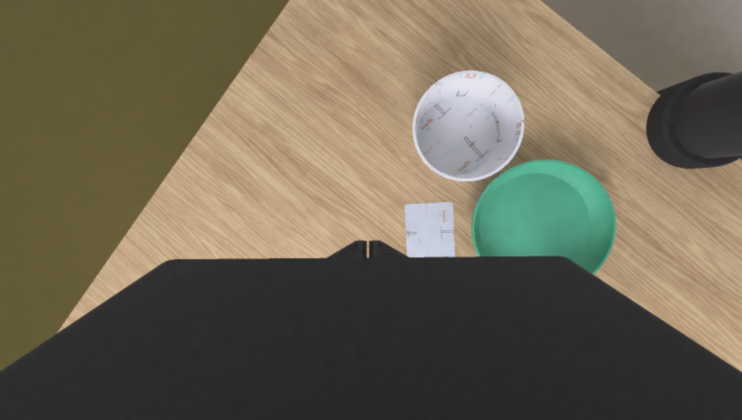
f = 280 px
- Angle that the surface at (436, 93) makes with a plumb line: 8°
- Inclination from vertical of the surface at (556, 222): 90°
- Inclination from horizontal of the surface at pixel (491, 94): 83°
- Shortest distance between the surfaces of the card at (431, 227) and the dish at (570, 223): 0.021 meters
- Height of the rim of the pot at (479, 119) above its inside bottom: 0.045 meters
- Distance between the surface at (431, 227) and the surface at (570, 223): 0.146 meters
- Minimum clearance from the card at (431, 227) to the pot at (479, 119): 0.028 meters
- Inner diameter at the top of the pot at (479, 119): 0.097 meters
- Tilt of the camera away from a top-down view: 7°
